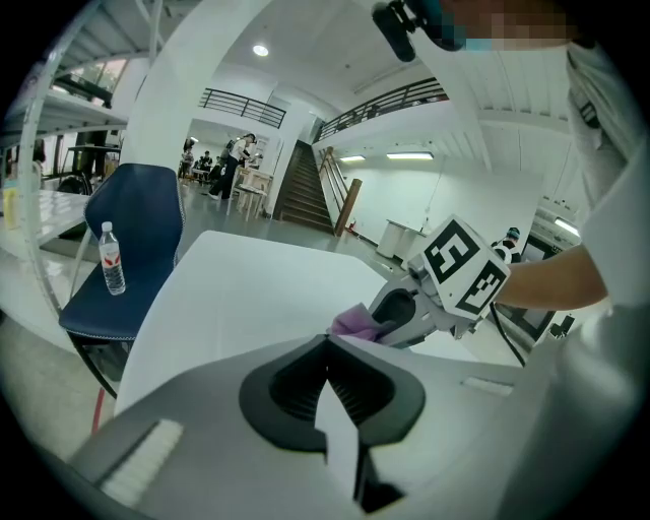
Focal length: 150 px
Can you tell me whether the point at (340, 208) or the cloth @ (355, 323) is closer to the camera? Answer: cloth @ (355, 323)
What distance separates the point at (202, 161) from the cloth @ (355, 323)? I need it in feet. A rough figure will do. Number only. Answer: 17
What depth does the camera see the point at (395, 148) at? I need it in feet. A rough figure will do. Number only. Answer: 9
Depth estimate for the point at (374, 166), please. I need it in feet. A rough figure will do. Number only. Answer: 12
